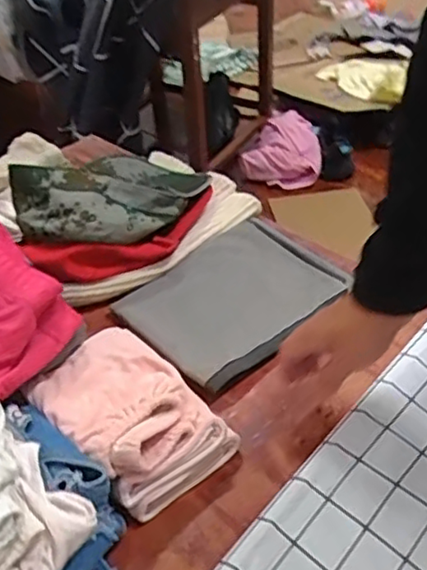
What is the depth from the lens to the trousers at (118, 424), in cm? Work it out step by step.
Edges: (75, 351), (193, 486)
Real span parallel to the image plane ≈ 16.7 cm
Apparent span = √((193 − 75)² + (486 − 351)²) = 179 px
Focal length ≈ 640 px
Depth = focal length × real span / apparent span = 640 × 16.7 / 179 = 59.7 cm
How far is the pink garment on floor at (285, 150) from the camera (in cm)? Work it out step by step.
Edges: (238, 158), (322, 158)
Real span parallel to the image plane ≈ 19.2 cm
Apparent span = 322 − 238 = 84 px
Depth = focal length × real span / apparent span = 640 × 19.2 / 84 = 146.3 cm
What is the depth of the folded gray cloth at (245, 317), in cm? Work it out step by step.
Edges: (111, 308), (349, 276)
Real span parallel to the image plane ≈ 27.6 cm
Apparent span = √((349 − 111)² + (308 − 276)²) = 240 px
Depth = focal length × real span / apparent span = 640 × 27.6 / 240 = 73.6 cm
